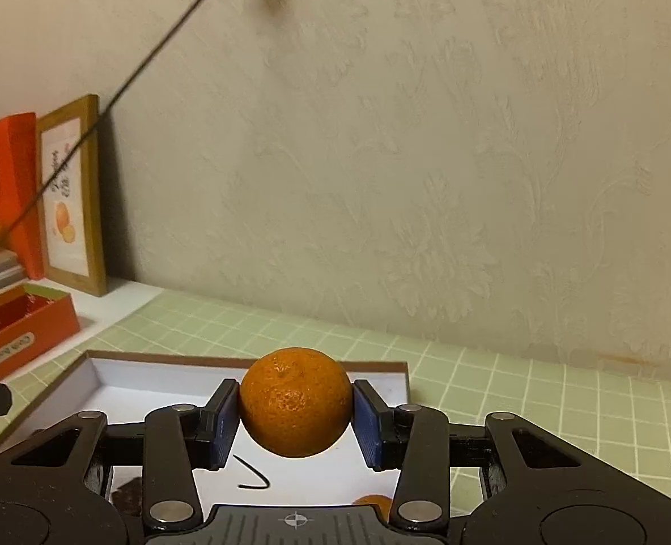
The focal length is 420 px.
### Given 3.5 inches, is the round orange mandarin located at (295, 400) nearer the camera than that? Reply YES or NO.
NO

### Would you say the spot at (131, 475) sits under 20 inches away from the camera? Reply YES or NO.
YES

### Depth of the spot at (135, 459) from the viewer?
3.3 inches

### What's the distance to the spot at (512, 236) from the camera position?
15.9 inches

### For this image, determine the depth of the spot at (504, 195).
15.5 inches

### quick check: the spot at (83, 83) or the spot at (368, 5) closer to cam?
the spot at (368, 5)

### what depth is the spot at (210, 210) at
22.7 inches

### Kindly provide the distance between the spot at (135, 459) and the round orange mandarin located at (295, 400).
1.8 inches

